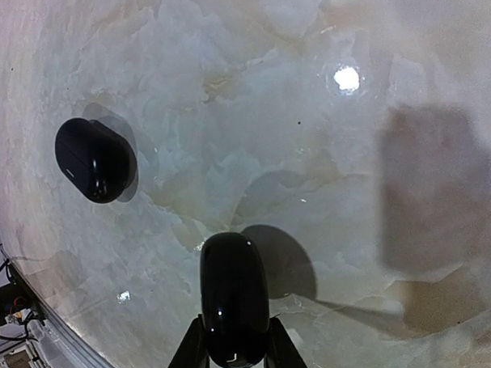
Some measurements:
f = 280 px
Query: Euclidean distance, fingertips → the glossy black earbud near column 234, row 293? Round it.
Result: 3 cm in a straight line.
Query: Tell me the horizontal and vertical moves to align the end effector with the black charging case near column 95, row 156. Round it.
Result: The move is 7 cm to the left and 5 cm up.
Query: how far do I still have to push forward to be even with the black charging case near column 95, row 156
Round it.
Result: That'd be 6 cm.
